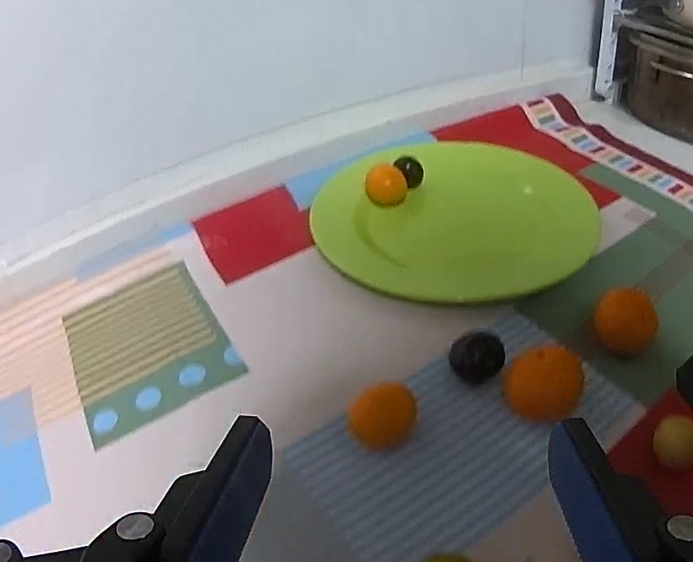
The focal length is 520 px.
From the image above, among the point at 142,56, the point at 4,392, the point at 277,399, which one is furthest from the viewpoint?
the point at 142,56

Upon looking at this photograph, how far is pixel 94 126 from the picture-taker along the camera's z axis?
348 mm

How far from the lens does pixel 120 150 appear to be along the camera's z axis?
1.211 ft

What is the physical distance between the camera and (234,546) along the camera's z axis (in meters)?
0.09

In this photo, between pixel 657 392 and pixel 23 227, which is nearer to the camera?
pixel 657 392

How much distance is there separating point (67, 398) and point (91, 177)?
0.17 meters

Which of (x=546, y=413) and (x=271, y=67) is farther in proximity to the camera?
(x=271, y=67)

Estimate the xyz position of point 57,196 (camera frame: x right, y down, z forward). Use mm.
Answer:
(-228, -66, 357)

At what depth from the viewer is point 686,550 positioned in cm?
5.9

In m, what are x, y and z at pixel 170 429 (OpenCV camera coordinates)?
(-0.102, 0.083, 0.276)

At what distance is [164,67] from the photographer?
0.35 m

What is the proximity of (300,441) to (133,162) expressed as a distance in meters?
0.26

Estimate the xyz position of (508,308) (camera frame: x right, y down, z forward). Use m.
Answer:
(0.103, 0.018, 0.321)

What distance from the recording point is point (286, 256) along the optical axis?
0.39 meters

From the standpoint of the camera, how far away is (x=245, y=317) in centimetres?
34.1

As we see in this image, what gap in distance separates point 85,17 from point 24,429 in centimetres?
27.9

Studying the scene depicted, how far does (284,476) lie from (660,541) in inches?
8.16

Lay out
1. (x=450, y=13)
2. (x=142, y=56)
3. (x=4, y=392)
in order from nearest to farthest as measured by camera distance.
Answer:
(x=4, y=392) < (x=142, y=56) < (x=450, y=13)

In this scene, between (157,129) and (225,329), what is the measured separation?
0.17 metres

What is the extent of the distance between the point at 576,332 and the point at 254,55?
0.32 metres

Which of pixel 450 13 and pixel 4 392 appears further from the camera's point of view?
pixel 450 13

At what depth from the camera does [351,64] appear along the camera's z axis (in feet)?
1.43

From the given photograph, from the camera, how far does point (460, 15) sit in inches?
18.17
